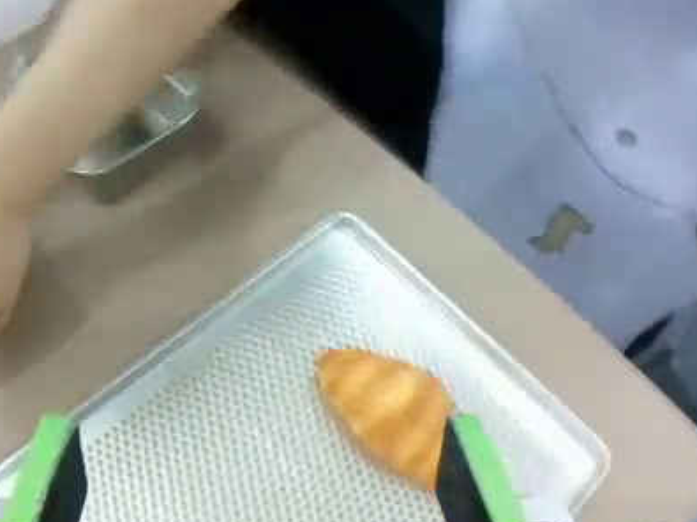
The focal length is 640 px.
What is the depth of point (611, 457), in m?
0.43
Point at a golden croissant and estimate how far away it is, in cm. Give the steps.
Position in the image: (392, 404)
Edges: (362, 446), (409, 363)
Apparent size = √((409 - 362)² + (446 - 363)²) = 95 px
Physical size ≈ 6.5 cm
Depth = focal length × physical size / apparent size = 640 × 6.5 / 95 = 43.8 cm
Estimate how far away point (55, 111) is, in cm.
38.3
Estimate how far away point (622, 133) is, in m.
1.78
